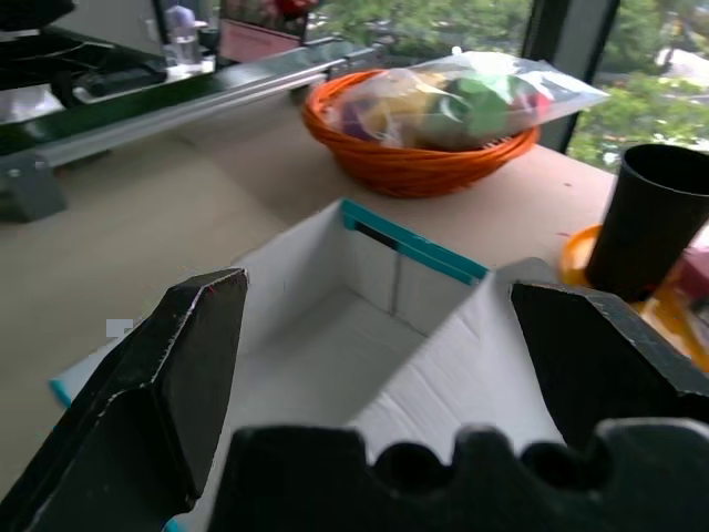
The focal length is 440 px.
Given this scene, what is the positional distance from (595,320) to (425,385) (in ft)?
0.513

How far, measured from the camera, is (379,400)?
0.204 meters

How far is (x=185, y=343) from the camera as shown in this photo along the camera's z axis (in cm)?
6.6

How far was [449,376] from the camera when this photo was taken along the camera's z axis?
0.754 feet

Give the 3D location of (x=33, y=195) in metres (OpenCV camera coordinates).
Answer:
(-0.333, -0.074, 0.454)

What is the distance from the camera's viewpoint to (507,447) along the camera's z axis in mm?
50

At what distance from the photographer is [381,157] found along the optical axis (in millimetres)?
441

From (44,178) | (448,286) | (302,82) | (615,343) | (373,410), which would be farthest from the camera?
(302,82)

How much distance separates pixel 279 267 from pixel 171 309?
244mm

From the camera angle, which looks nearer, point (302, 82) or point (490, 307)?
point (490, 307)

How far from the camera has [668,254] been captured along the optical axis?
0.340 meters

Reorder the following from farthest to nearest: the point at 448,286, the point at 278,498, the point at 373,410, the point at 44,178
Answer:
1. the point at 44,178
2. the point at 448,286
3. the point at 373,410
4. the point at 278,498

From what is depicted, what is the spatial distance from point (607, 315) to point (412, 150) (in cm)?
38.9

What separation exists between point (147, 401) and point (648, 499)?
2.34 inches

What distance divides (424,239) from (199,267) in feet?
0.698

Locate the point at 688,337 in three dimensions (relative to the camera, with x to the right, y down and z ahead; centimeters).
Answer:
(25.7, 5.4, 32.7)

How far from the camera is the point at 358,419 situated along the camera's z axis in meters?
0.197

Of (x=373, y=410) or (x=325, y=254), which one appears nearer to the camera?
(x=373, y=410)

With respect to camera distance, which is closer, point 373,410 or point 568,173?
point 373,410

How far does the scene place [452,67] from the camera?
1.730ft

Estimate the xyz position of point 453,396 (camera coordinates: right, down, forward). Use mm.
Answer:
(54, 68, 228)

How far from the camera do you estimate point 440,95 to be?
1.554ft

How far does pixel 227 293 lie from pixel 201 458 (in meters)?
0.032
